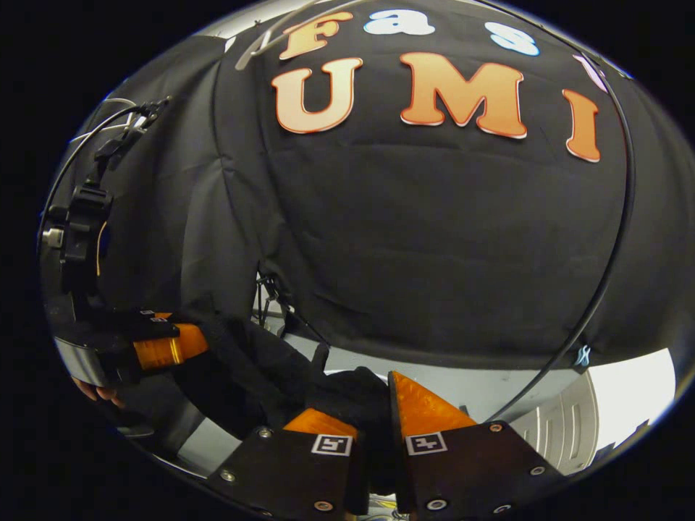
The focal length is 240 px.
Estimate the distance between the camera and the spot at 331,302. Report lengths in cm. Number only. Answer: 99.0
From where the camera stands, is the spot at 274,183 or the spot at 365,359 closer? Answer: spot at 274,183
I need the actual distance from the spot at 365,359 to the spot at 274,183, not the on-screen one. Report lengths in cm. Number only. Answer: 104.7
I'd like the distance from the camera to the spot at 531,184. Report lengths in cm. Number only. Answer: 48.8
